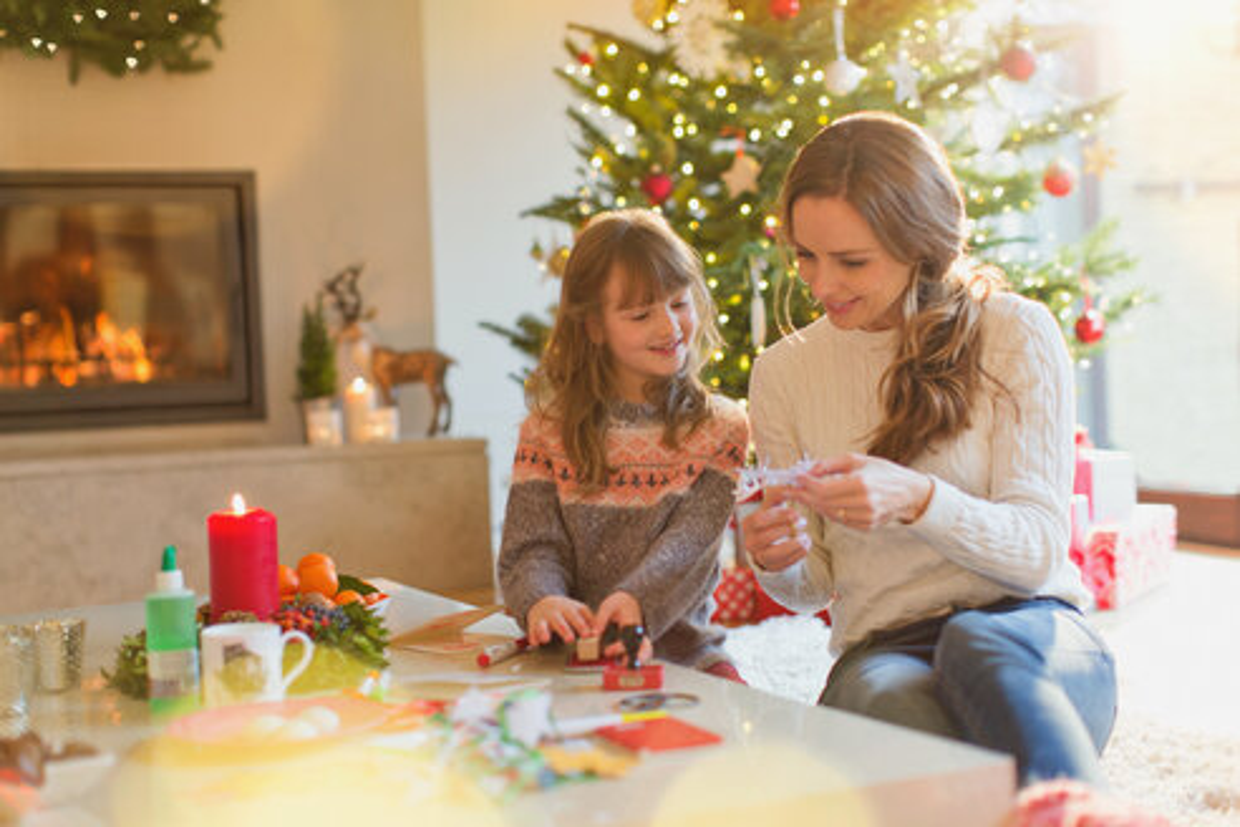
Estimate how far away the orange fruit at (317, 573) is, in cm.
178.2
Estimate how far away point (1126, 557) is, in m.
3.73
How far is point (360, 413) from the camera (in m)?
4.32
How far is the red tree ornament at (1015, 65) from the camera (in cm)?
342.6
